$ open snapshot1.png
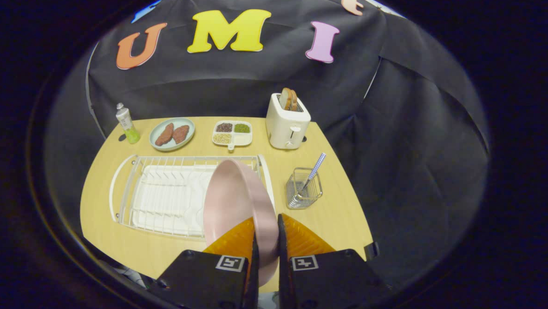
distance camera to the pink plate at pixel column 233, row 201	8.8 in
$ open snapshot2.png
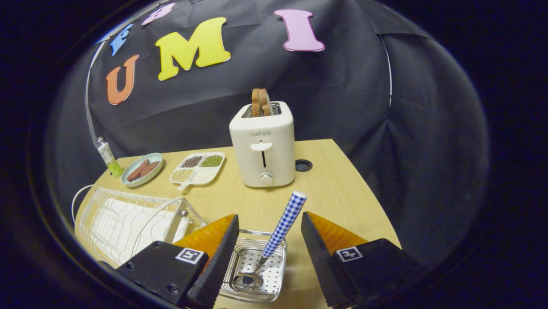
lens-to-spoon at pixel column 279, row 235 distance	3.8 in
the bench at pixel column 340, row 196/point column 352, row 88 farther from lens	point column 352, row 88
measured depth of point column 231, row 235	4.3 in
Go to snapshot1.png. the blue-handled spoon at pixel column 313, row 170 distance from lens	14.9 in
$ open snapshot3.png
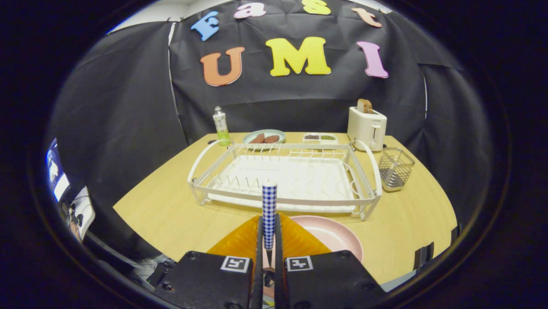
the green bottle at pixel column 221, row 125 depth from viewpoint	25.7 in
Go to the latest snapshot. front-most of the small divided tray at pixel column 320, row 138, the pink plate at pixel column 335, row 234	the pink plate
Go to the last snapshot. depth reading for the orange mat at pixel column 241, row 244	3.5 in
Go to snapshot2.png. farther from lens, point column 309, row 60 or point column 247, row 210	point column 309, row 60
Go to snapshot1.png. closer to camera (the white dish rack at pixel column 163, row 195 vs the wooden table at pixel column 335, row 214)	the white dish rack
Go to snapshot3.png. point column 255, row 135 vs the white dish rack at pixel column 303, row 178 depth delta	13.4 in
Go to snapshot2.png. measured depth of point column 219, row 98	19.5 in
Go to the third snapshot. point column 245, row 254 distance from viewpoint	2.9 in
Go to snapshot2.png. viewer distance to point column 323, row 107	20.8 in
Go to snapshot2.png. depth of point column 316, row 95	19.9 in
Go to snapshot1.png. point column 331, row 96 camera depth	30.0 in
